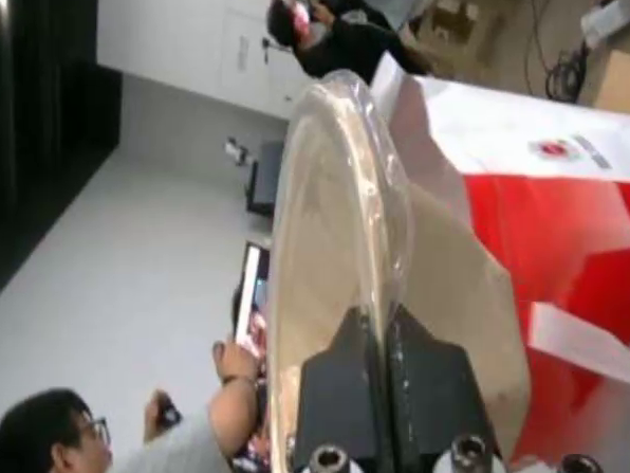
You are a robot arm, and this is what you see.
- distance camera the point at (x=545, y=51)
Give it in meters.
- Roughly 2.359 m from the viewpoint.
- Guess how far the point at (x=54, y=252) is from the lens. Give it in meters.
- Maybe 4.995 m.
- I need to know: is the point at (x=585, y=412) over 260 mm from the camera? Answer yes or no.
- yes
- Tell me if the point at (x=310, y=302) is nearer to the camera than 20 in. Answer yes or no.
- yes
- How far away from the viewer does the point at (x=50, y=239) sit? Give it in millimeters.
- Looks like 5086 mm.
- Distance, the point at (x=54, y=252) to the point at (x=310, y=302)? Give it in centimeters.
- Estimated: 539.8 cm.
